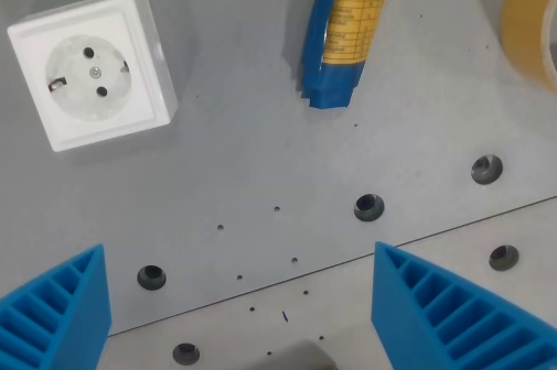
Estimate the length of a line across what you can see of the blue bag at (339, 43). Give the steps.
Actual size ≈ 3.4 cm
Edges: (305, 34), (368, 51)
Size in pixels = √((368 - 305)² + (51 - 34)²) = 65 px
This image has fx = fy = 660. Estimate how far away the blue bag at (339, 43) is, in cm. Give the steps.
Distance = focal length · actual size / size in pixels = 660 · 3.4 / 65 = 34.5 cm
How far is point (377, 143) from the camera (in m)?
0.385
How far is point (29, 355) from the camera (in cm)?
11.1
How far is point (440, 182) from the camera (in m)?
0.396
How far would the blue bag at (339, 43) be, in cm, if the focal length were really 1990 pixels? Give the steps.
Distance = focal length · actual size / size in pixels = 1990 · 3.4 / 65 = 104.1 cm
